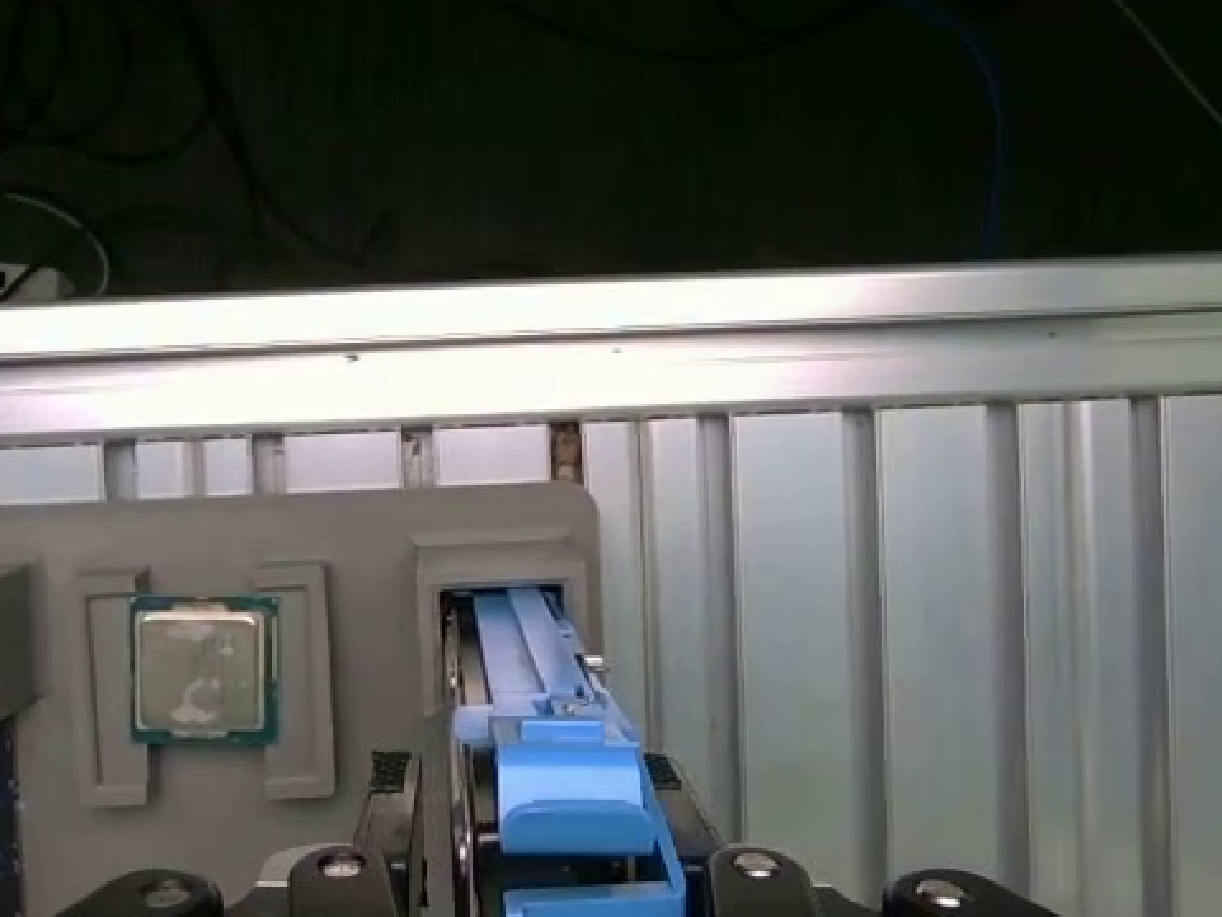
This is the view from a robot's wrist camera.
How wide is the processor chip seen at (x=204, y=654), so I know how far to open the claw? 3 centimetres
